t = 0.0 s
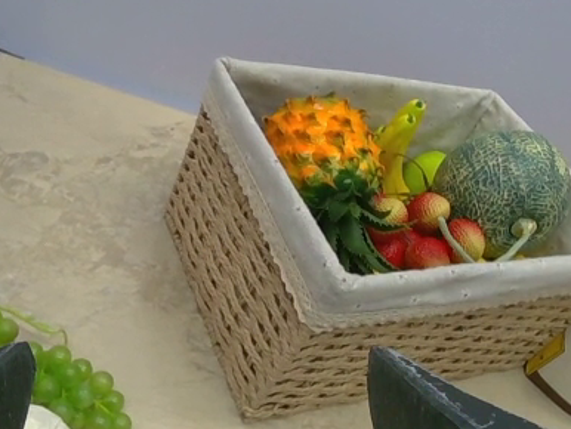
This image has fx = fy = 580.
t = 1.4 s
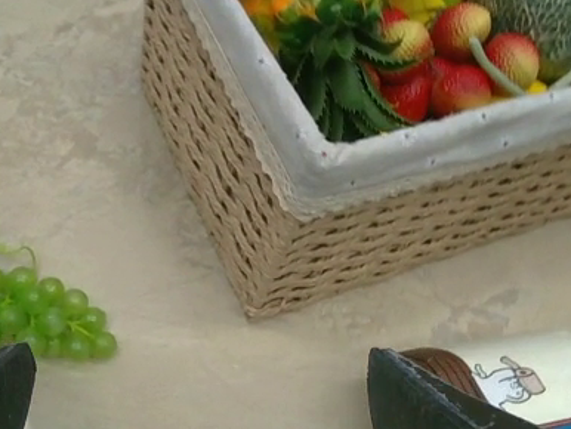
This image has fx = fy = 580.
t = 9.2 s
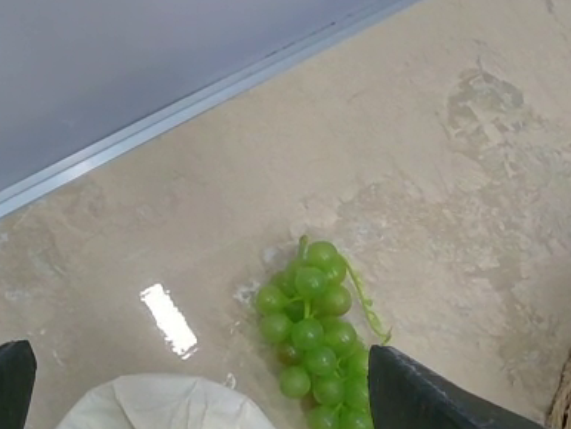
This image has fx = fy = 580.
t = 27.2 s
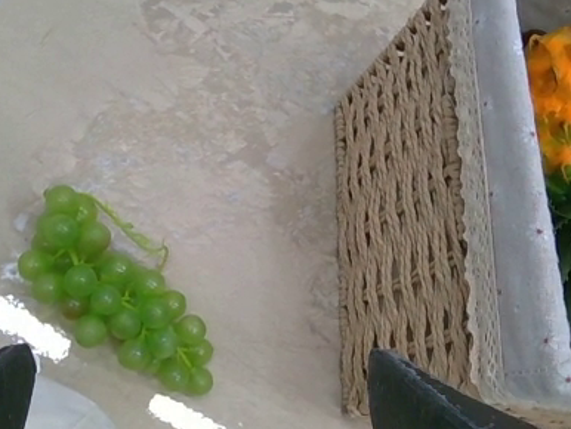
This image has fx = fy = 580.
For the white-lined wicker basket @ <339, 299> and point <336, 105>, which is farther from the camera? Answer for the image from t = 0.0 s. That's point <336, 105>.
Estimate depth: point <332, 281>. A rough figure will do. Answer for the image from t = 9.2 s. About 14 in.
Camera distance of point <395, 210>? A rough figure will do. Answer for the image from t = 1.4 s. Its depth is about 14 in.
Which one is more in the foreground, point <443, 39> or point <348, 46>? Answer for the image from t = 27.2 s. Point <443, 39> is nearer the lens.
